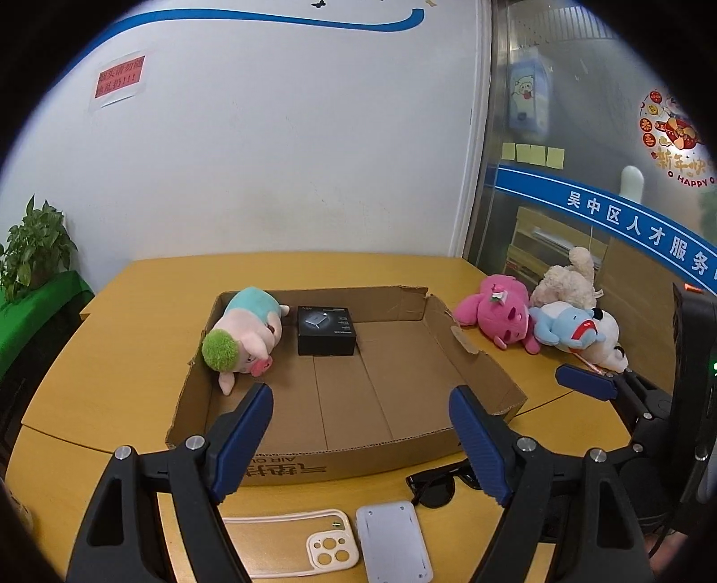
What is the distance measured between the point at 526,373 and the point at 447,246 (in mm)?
746

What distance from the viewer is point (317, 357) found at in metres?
0.480

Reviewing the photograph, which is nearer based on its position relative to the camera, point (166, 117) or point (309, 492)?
point (309, 492)

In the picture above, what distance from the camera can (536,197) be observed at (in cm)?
78.0

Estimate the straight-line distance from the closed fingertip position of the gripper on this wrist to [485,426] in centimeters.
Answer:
6.5

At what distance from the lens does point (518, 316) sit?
0.534 meters

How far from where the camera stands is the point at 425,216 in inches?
40.31

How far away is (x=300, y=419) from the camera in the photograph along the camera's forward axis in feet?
1.175

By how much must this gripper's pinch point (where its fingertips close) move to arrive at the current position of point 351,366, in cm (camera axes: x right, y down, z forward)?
(-1.4, 6.2, 33.9)

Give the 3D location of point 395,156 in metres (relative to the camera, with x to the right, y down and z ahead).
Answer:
(0.127, -0.550, 0.871)

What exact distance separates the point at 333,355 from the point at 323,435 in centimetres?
17.1

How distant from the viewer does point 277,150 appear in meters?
0.764

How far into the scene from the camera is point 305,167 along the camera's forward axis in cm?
82.1

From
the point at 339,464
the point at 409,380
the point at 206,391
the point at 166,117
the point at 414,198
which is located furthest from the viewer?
the point at 414,198

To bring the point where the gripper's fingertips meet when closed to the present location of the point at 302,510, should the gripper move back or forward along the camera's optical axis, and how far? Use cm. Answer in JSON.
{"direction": "forward", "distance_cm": 11.7}

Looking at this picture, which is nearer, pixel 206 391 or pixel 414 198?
pixel 206 391

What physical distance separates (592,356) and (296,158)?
105.4 cm

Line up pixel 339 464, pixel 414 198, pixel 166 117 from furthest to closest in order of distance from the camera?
pixel 414 198, pixel 166 117, pixel 339 464

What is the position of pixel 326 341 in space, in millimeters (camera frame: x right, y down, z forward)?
(-57, 52, 469)

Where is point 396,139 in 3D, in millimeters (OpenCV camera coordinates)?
(131, -605, 839)

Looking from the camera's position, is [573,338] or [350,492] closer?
[350,492]

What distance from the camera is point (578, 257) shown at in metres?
0.565

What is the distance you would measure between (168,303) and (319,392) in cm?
46.7

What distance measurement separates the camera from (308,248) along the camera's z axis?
973 millimetres

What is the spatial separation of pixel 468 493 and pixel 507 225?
0.992 m

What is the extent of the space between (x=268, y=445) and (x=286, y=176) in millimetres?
811

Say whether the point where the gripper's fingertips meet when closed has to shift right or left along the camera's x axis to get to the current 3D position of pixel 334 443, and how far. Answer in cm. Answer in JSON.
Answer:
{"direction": "left", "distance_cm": 3.3}
